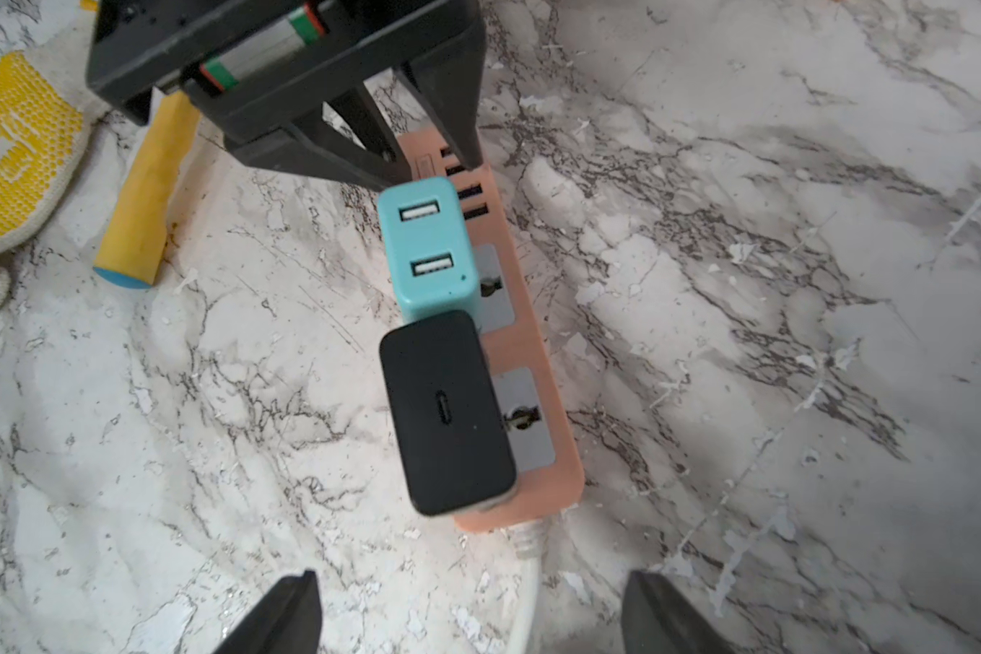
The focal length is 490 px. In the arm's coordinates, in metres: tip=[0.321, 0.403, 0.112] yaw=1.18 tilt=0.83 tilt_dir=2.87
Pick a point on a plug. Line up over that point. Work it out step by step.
Plug: at (447, 414)
Spot straight below the gripper: (492, 570)
Error right in the picture ≈ -0.007 m
Error up in the picture ≈ 0.040 m
Picture right, in the arm's axes = (cos(yaw), sin(yaw)) = (cos(1.18), sin(1.18)) = (0.381, 0.925)
Picture up, in the arm's axes = (-sin(yaw), cos(yaw)) = (-0.925, 0.381)
Move = error right × picture right + error up × picture up = -0.007 × (0.381, 0.925) + 0.040 × (-0.925, 0.381) = (-0.040, 0.009) m
Goal = tip + move = (0.321, 0.403) + (-0.040, 0.009) = (0.281, 0.412) m
Length of the move = √((-0.040)² + 0.009²) = 0.041 m
Lined up before the move (within 0.02 m)? 0.041 ≥ 0.02, so no
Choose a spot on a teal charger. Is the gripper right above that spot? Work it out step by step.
Teal charger: at (432, 264)
Spot straight below the gripper: (492, 570)
Error right in the picture ≈ -0.011 m
Error up in the picture ≈ 0.083 m
Picture right, in the arm's axes = (cos(yaw), sin(yaw)) = (cos(1.18), sin(1.18)) = (0.381, 0.925)
Picture up, in the arm's axes = (-sin(yaw), cos(yaw)) = (-0.925, 0.381)
Move = error right × picture right + error up × picture up = -0.011 × (0.381, 0.925) + 0.083 × (-0.925, 0.381) = (-0.081, 0.021) m
Goal = tip + move = (0.321, 0.403) + (-0.081, 0.021) = (0.240, 0.424) m
Length of the move = √((-0.081)² + 0.021²) = 0.084 m
Lined up (within 0.02 m)? 0.084 ≥ 0.02, so no
